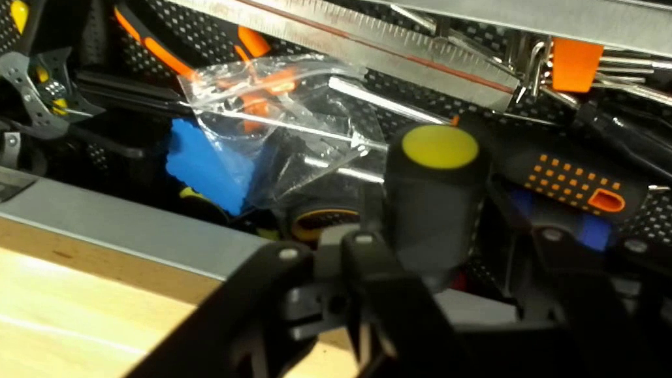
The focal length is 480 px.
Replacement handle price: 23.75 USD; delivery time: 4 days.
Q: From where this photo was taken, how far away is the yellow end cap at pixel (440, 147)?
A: 15 cm
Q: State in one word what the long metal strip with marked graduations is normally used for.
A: Measuring
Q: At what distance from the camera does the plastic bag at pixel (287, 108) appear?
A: 31 cm
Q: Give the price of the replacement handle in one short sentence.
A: The replacement handle costs 23.75 USD.
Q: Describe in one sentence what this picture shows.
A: A robot gripper is positioned over an open drawer filled with assorted hand tools, a metal ruler and a clear plastic bag.
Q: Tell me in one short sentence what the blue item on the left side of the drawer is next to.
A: The blue item is next to a clear plastic bag.
